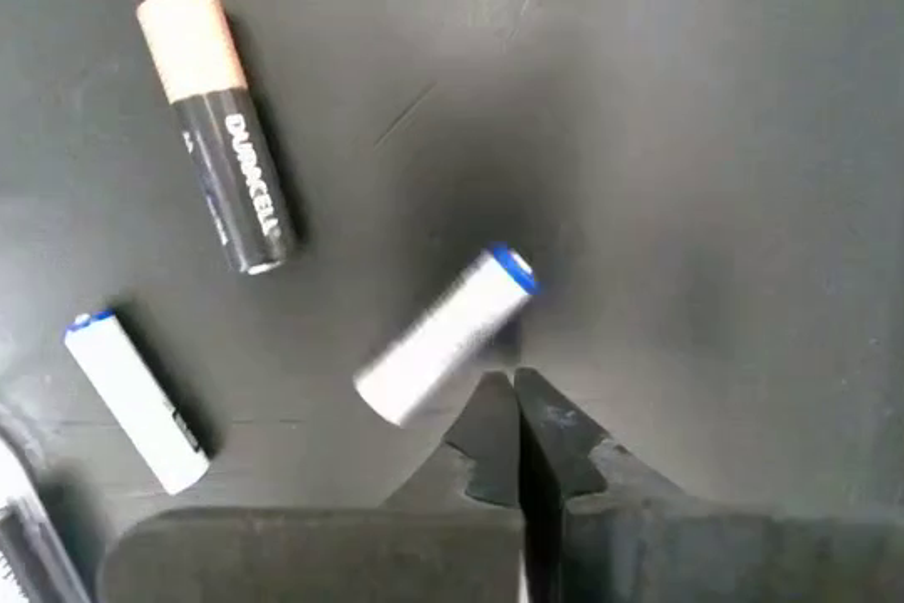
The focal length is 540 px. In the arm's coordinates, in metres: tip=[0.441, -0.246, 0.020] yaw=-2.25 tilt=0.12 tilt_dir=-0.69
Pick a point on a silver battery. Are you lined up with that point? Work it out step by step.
Silver battery: pixel (444, 337)
Spot straight below the gripper: (492, 374)
Error right in the image ≈ -0.010 m
Error up in the image ≈ 0.010 m
Image right, in the arm's axes = (cos(yaw), sin(yaw)) = (cos(-2.25), sin(-2.25)) = (-0.628, -0.778)
Image up, in the arm's axes = (-sin(yaw), cos(yaw)) = (0.778, -0.628)
Move = error right × image right + error up × image up = -0.010 × (-0.628, -0.778) + 0.010 × (0.778, -0.628) = (0.014, 0.002) m
Target = tip + move = (0.441, -0.246) + (0.014, 0.002) = (0.455, -0.244) m
Length of the move = √(0.014² + 0.002²) = 0.014 m
Lined up (within 0.02 m)? 0.014 < 0.02, so yes
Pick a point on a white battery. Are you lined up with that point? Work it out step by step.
White battery: pixel (141, 399)
Spot straight below the gripper: (492, 374)
Error right in the image ≈ -0.076 m
Error up in the image ≈ -0.003 m
Image right, in the arm's axes = (cos(yaw), sin(yaw)) = (cos(-2.25), sin(-2.25)) = (-0.628, -0.778)
Image up, in the arm's axes = (-sin(yaw), cos(yaw)) = (0.778, -0.628)
Move = error right × image right + error up × image up = -0.076 × (-0.628, -0.778) + (-0.003) × (0.778, -0.628) = (0.045, 0.061) m
Target = tip + move = (0.441, -0.246) + (0.045, 0.061) = (0.486, -0.185) m
Length of the move = √(0.045² + 0.061²) = 0.076 m
Lined up (within 0.02 m)? 0.076 ≥ 0.02, so no
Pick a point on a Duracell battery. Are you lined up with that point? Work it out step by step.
Duracell battery: pixel (225, 141)
Spot straight below the gripper: (492, 374)
Error right in the image ≈ -0.052 m
Error up in the image ≈ 0.050 m
Image right, in the arm's axes = (cos(yaw), sin(yaw)) = (cos(-2.25), sin(-2.25)) = (-0.628, -0.778)
Image up, in the arm's axes = (-sin(yaw), cos(yaw)) = (0.778, -0.628)
Move = error right × image right + error up × image up = -0.052 × (-0.628, -0.778) + 0.050 × (0.778, -0.628) = (0.072, 0.009) m
Target = tip + move = (0.441, -0.246) + (0.072, 0.009) = (0.513, -0.237) m
Length of the move = √(0.072² + 0.009²) = 0.073 m
Lined up (within 0.02 m)? 0.073 ≥ 0.02, so no
